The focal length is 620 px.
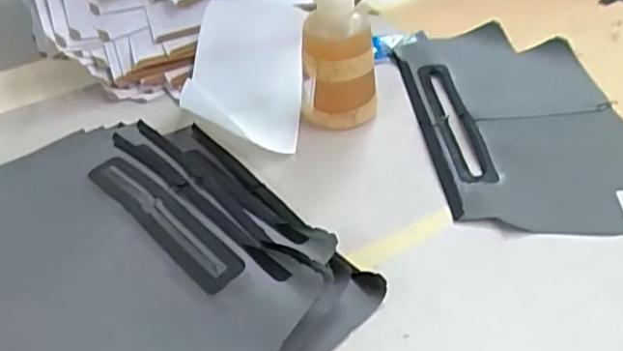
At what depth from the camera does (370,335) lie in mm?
367

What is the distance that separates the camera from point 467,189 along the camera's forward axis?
461mm

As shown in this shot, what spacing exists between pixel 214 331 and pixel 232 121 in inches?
9.79

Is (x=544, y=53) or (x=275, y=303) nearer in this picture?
(x=275, y=303)

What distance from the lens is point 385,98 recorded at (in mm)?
555

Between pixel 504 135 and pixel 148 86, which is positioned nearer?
pixel 504 135

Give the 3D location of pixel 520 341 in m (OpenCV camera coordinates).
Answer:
(0.116, 0.092, 0.356)

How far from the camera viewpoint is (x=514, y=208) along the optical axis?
440mm

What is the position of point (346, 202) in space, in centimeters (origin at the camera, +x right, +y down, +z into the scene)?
(2.6, 2.0, 46.7)

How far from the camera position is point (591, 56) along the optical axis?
1.982 ft

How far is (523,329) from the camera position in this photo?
0.36m

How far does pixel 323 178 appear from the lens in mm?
491

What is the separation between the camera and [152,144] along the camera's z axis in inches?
19.48

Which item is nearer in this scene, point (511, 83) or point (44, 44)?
point (511, 83)

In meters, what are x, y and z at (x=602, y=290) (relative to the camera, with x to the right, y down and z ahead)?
(0.171, 0.068, 0.378)

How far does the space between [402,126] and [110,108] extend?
0.886ft

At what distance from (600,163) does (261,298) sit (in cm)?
27.1

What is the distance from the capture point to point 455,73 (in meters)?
0.59

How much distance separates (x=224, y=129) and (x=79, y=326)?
0.758 feet

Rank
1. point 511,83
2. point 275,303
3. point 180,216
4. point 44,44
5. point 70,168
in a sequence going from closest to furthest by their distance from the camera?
point 275,303 < point 180,216 < point 70,168 < point 511,83 < point 44,44

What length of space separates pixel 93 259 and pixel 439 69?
362 millimetres

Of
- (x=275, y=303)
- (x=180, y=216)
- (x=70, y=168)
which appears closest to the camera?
(x=275, y=303)

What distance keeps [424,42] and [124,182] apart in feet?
1.13
